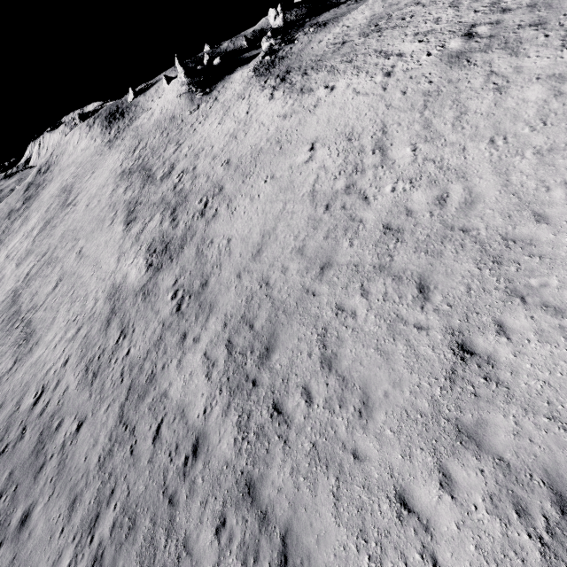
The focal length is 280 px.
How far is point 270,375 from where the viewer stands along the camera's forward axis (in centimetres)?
1002

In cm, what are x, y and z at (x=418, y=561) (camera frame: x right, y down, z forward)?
(272, 558, 570)

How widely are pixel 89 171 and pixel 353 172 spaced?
168 ft

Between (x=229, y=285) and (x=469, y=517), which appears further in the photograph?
(x=229, y=285)

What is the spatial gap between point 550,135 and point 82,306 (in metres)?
26.4

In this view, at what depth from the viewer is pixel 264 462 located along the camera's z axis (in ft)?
27.0

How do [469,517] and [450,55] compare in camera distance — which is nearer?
[469,517]

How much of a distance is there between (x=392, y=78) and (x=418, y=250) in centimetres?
1487

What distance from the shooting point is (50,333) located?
19.2m

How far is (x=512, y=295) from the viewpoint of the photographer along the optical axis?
26.5ft

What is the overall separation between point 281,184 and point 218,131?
54.8 ft

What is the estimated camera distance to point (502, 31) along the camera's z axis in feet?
50.3

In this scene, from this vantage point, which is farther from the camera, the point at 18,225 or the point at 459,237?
the point at 18,225

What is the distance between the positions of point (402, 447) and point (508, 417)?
2.48 m

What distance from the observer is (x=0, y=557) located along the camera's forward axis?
9.62 meters

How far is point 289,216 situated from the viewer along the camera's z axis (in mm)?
15406

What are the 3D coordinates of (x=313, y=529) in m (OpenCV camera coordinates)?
(0.71, 5.86, 6.75)

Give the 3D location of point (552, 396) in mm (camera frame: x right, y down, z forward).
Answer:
(6043, 2538, 6371)

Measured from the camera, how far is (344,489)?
700 cm

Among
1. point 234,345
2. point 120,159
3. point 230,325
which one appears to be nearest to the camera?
point 234,345

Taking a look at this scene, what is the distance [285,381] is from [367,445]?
10.5 ft

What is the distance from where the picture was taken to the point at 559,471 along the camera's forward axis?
561 centimetres

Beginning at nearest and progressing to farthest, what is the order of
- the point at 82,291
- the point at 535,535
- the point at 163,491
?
the point at 535,535 → the point at 163,491 → the point at 82,291
